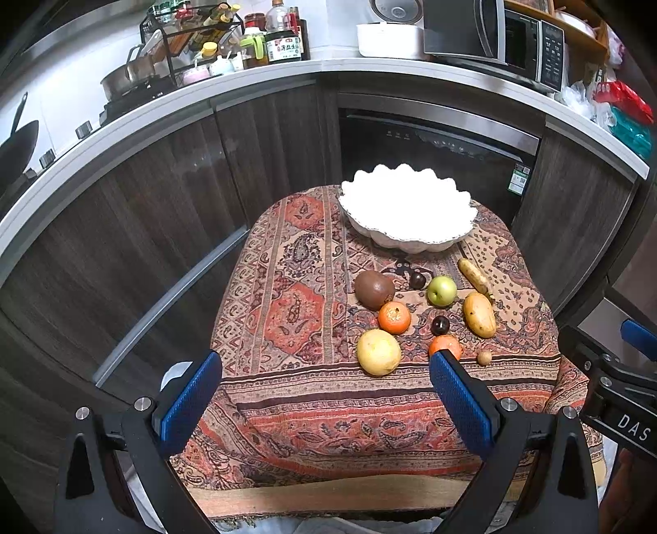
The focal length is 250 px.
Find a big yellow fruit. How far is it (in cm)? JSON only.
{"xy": [377, 349], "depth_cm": 29.2}
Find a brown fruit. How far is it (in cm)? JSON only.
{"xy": [373, 288], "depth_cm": 35.9}
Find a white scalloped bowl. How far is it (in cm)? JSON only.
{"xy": [382, 203], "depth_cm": 54.8}
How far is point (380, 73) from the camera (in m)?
0.500
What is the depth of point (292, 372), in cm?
32.7
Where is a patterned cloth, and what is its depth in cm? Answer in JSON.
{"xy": [295, 412], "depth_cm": 28.5}
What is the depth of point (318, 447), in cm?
25.3
